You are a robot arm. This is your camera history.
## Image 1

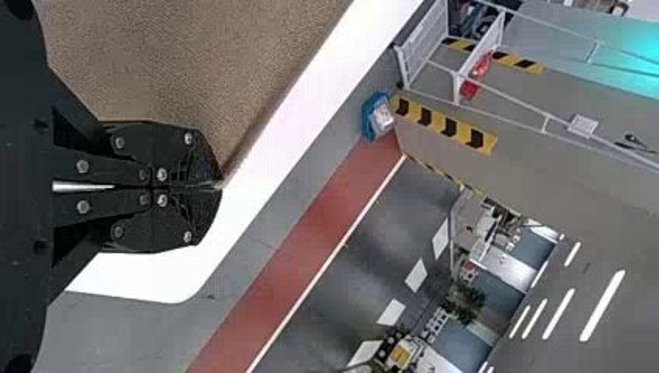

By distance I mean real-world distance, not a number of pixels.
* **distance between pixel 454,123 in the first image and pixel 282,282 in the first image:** 5.6 feet.
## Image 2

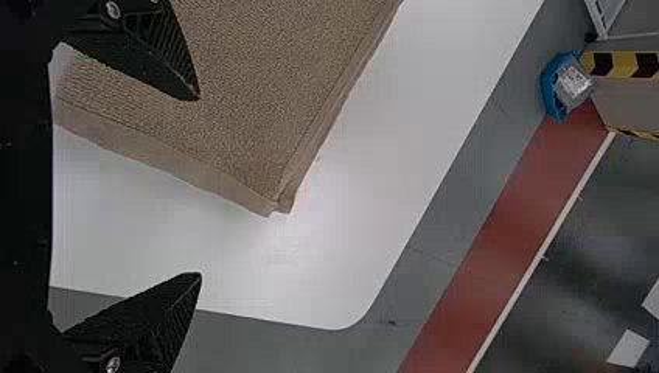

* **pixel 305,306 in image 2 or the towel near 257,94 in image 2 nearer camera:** The towel near 257,94 in image 2.
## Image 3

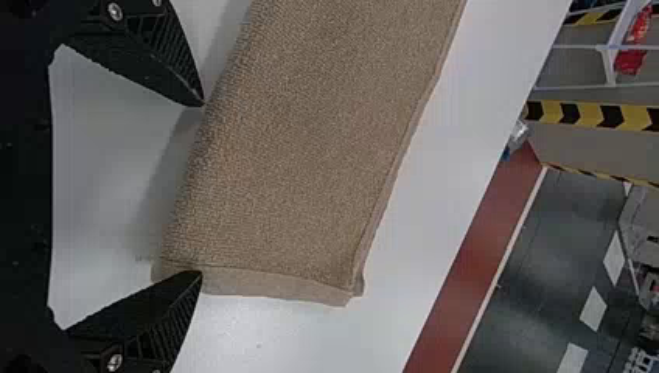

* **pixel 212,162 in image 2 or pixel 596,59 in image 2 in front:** Pixel 212,162 in image 2.
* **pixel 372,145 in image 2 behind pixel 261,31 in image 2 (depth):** 0.3 feet.
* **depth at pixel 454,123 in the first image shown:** 7.3 feet.
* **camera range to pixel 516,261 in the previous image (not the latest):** 7.6 feet.
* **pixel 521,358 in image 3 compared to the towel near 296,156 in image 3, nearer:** The towel near 296,156 in image 3.
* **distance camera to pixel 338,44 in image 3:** 0.7 feet.
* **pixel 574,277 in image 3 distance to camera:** 14.2 feet.
